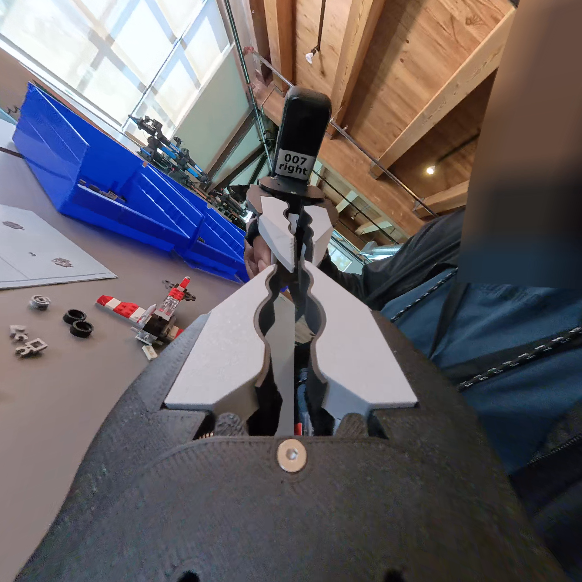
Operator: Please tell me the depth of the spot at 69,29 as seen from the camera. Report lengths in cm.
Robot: 218.7 cm
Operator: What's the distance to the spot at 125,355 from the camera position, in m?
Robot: 0.215 m
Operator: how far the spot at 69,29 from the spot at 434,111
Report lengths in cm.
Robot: 365.1 cm
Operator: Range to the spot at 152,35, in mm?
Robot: 2781 mm
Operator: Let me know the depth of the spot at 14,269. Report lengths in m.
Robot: 0.209 m
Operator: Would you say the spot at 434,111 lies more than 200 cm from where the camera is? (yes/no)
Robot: yes
